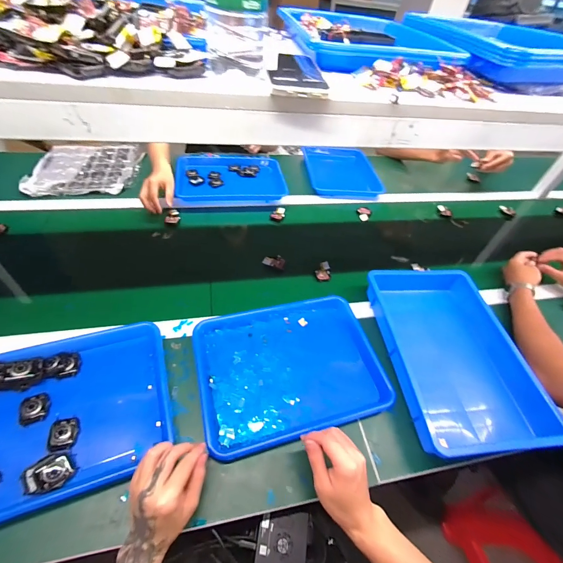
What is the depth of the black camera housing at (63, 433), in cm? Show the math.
Endpoints: (63, 419), (63, 450)
True size: about 4.7 cm
Size in pixels = 450 - 419 = 31 px
Focal length: about 290 px
Depth = focal length * true size / size in pixels = 290 * 4.7 / 31 = 44.0 cm
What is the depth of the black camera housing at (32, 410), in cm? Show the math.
Endpoints: (34, 395), (33, 423)
True size: about 4.6 cm
Size in pixels = sqrt((34 - 33)^2 + (423 - 395)^2) = 28 px
Depth = focal length * true size / size in pixels = 290 * 4.6 / 28 = 47.6 cm
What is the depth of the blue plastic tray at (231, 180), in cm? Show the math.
Endpoints: (174, 177), (284, 177)
True size: about 35.6 cm
Size in pixels = 284 - 174 = 110 px
Depth = focal length * true size / size in pixels = 290 * 35.6 / 110 = 93.9 cm
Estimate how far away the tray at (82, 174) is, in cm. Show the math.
Endpoints: (23, 176), (137, 173)
True size: about 36.2 cm
Size in pixels = sqrt((137 - 23)^2 + (176 - 173)^2) = 114 px
Depth = focal length * true size / size in pixels = 290 * 36.2 / 114 = 92.1 cm
